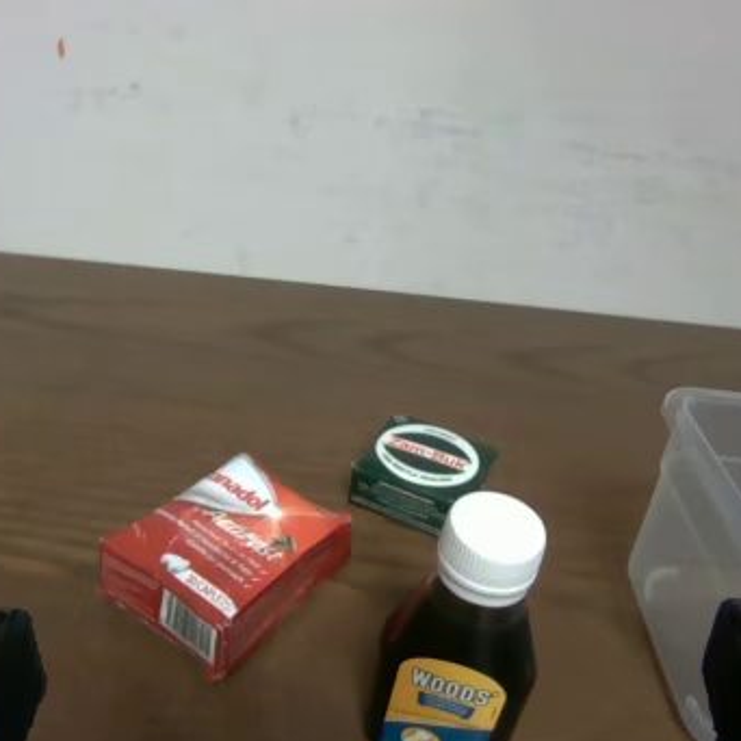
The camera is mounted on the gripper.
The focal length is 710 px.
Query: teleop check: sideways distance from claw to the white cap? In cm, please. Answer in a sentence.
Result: To line the gripper up with the white cap, it needs to move 4.0cm to the right.
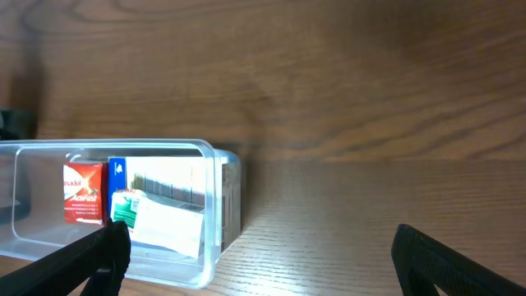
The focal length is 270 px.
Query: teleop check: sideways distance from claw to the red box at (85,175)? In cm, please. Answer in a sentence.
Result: To line the gripper up with the red box, it needs to move 21.9cm to the left.
